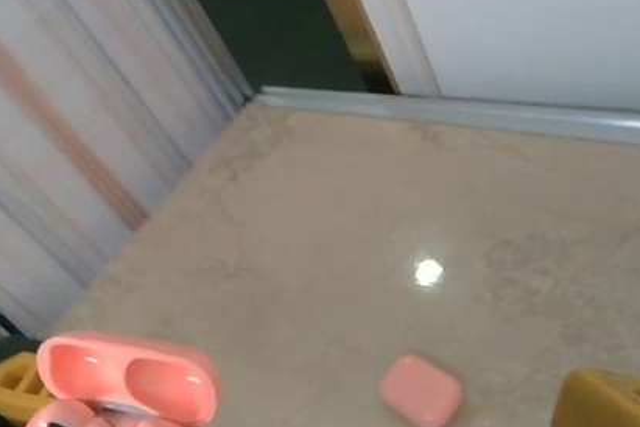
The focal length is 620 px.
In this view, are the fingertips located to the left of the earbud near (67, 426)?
no

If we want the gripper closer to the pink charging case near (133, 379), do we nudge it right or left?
left

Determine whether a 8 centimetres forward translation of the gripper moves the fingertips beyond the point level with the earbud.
yes

